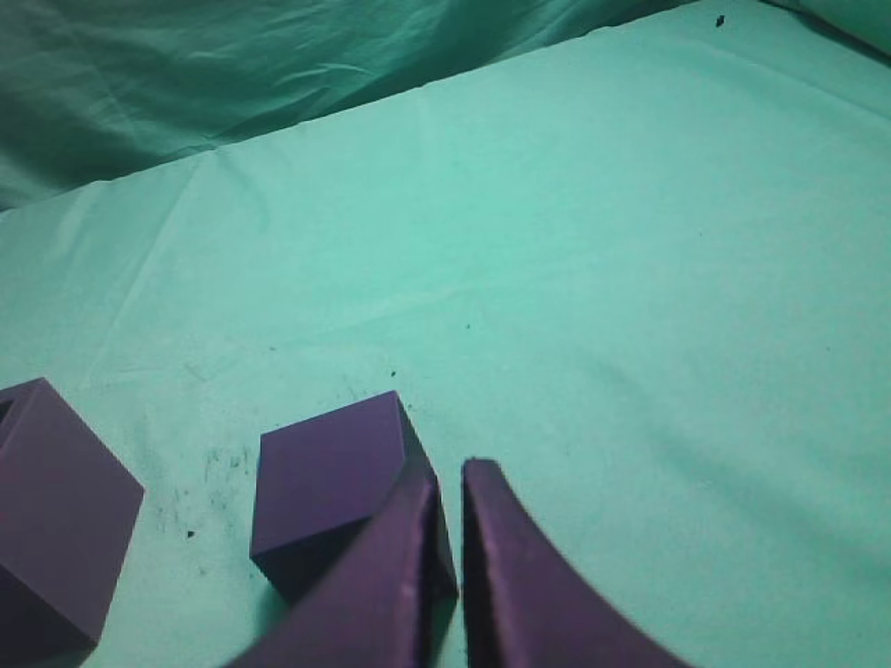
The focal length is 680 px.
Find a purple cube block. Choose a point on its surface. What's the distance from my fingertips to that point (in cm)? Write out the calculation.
Where the fingertips would meet: at (442, 452), depth ≈ 12.1 cm
Purple cube block: at (333, 480), depth ≈ 22.2 cm
Forward = object depth - fingertip depth = 22.2 - 12.1 = 10.1 cm
Right of the fingertips ≈ -3.6 cm
Down from the fingertips ≈ 3.0 cm
Straight-line distance = √(forward² + right² + down²) = √(10.1² + (-3.6)² + 3.0²) = 11.1 cm
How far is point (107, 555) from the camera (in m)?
0.29
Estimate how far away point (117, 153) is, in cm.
74.1
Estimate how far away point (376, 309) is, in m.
0.39
